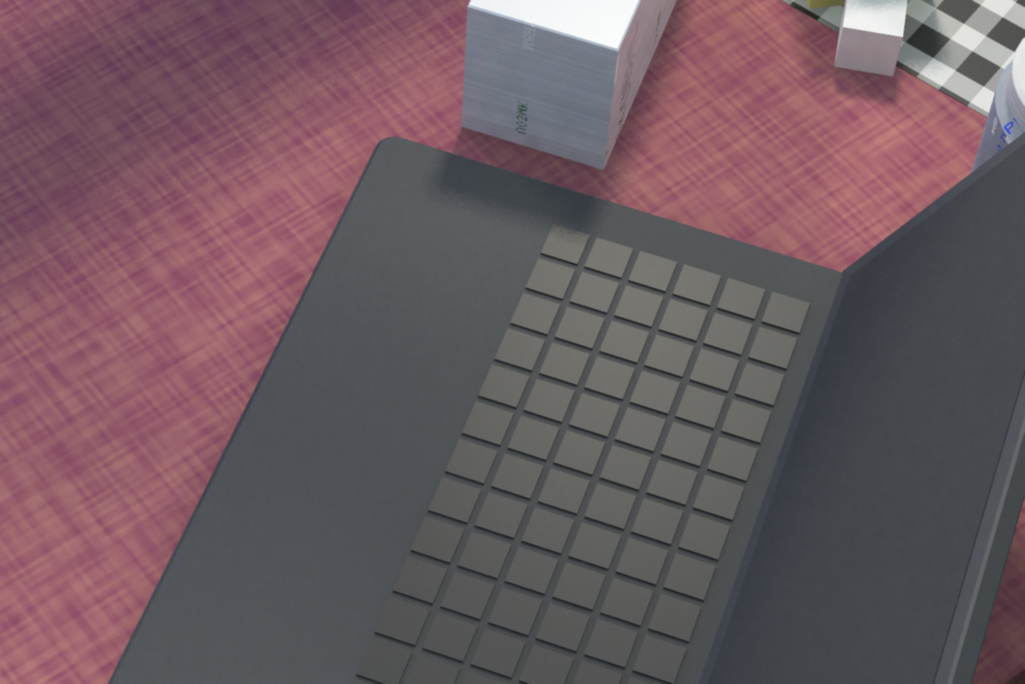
Give me the range from the camera to the block at pixel (870,35). about 1174 mm
Give the depth of the laptop at pixel (612,450) relative to the camera. about 1056 mm
What is the Euclidean distance between the laptop at pixel (612,450) and the block at pixel (870,35)? about 242 mm
